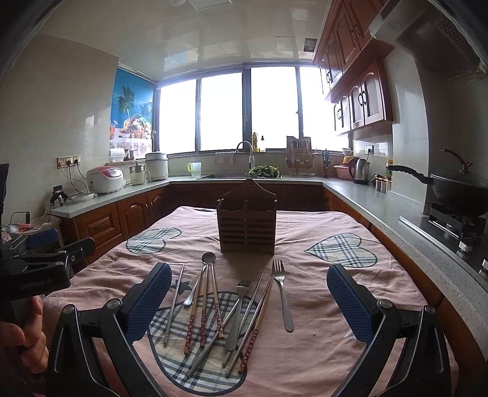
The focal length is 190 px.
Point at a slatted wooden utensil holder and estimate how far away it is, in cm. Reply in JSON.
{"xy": [246, 211], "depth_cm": 45.1}
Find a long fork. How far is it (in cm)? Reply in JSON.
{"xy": [278, 270], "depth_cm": 39.4}
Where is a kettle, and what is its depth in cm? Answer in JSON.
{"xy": [360, 175], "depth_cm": 141.4}
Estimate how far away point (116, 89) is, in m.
1.422
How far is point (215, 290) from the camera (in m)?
0.327
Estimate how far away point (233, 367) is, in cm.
17.5
